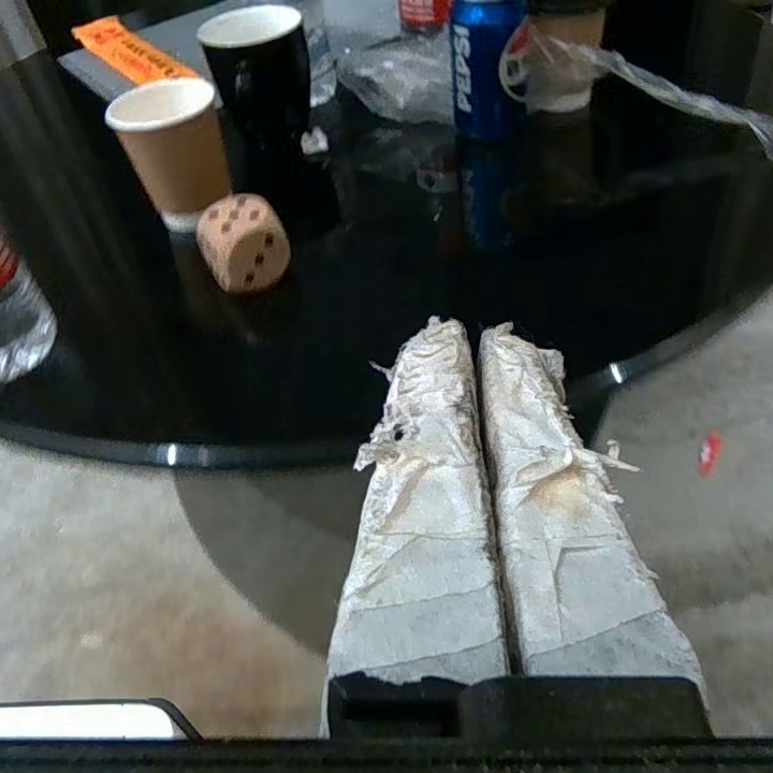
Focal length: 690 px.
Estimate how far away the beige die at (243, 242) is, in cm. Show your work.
Actual span ≈ 6.7 cm
Edges: (223, 199), (265, 289)
Span in the image = sqrt((265 - 223)^2 + (289 - 199)^2) = 99 px
Depth = focal length * actual span / span in the image = 690 * 6.7 / 99 = 46.7 cm
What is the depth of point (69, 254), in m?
0.55
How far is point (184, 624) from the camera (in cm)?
77.3
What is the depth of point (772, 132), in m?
0.56
